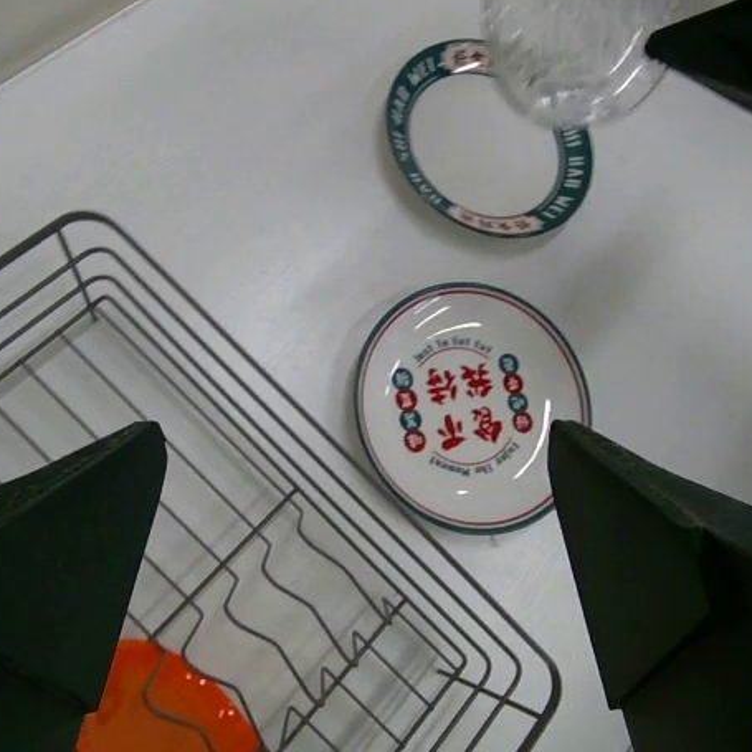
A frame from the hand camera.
Q1. Pushing the small orange plate at (152, 703) leftward: does that bring it nearer the image centre?
A1. no

Q2. Of two statements, 'the small orange plate at (152, 703) is left of the centre' and 'the small orange plate at (152, 703) is right of the centre', which is true, the first or the second?
A2. the first

